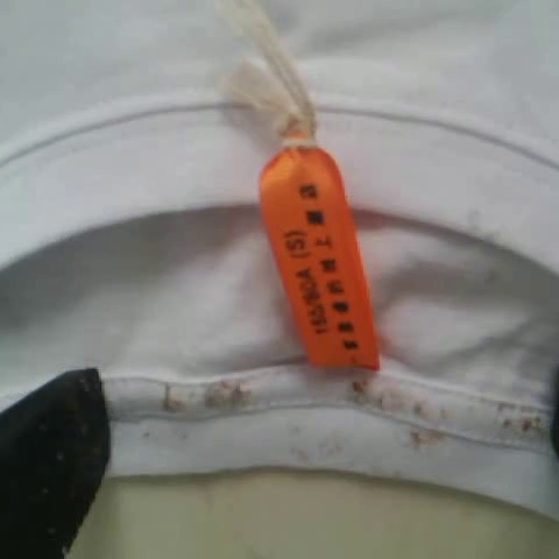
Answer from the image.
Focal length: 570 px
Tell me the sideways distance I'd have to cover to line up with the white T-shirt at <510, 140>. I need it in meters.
Right 0.031 m
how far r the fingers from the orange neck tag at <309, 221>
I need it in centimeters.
4.4 cm
